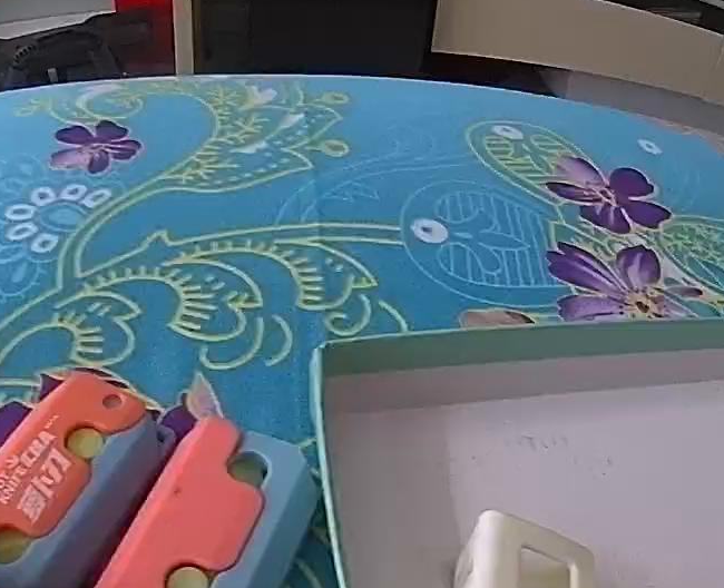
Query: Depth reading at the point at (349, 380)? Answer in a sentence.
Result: The camera is 0.200 m from the point at (349, 380).
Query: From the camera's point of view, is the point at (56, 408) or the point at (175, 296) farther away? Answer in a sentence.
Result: That would be the point at (175, 296).
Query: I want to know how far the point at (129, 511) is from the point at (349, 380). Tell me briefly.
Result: Approximately 0.074 m.
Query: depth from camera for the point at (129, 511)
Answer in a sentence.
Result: It's 0.169 m away.
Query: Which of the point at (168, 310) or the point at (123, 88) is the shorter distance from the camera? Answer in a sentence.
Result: The point at (168, 310) is closest.
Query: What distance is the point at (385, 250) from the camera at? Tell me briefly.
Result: Roughly 0.272 m from the viewpoint.
